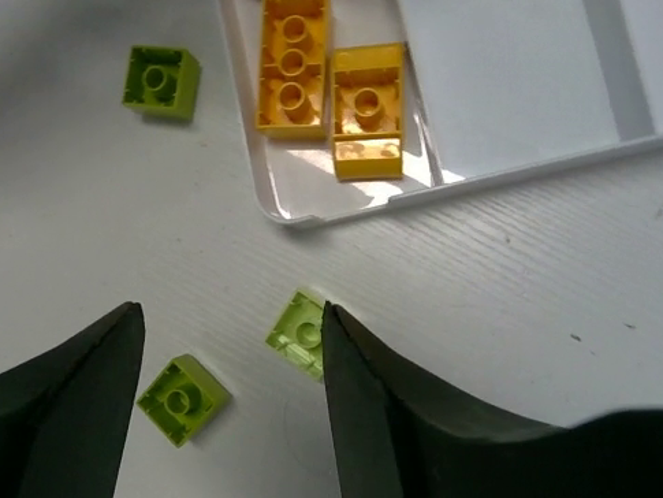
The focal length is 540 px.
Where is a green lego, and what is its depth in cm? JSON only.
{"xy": [182, 400], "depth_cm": 27.3}
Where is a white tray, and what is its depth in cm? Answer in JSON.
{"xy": [552, 60], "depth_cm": 24.1}
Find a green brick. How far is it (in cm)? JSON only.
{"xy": [295, 337], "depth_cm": 24.9}
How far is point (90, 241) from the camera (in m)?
0.305
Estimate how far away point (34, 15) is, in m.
0.321
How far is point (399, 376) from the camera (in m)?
0.093
